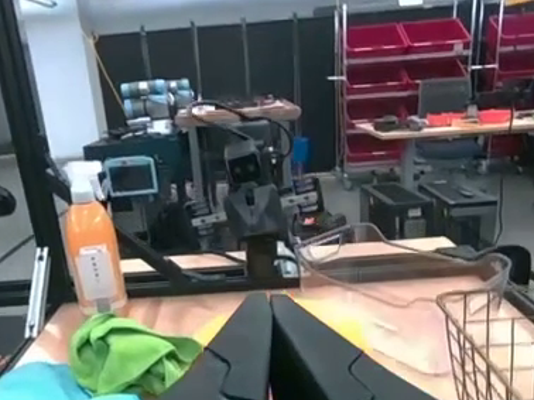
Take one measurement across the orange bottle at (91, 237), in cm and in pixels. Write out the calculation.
Actual size ≈ 7.3 cm
Edge pixels: (66, 242), (114, 233)
Apparent size = √((114 − 66)² + (242 − 233)²) = 49 px
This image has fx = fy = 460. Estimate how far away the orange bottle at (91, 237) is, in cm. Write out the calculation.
Depth = focal length × actual size ÷ apparent size = 460 × 7.3 ÷ 49 = 68.5 cm
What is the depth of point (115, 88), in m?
4.75
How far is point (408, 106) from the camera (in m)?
4.07
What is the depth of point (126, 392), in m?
0.52
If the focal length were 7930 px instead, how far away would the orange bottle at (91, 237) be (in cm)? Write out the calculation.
Depth = focal length × actual size ÷ apparent size = 7930 × 7.3 ÷ 49 = 1181.4 cm
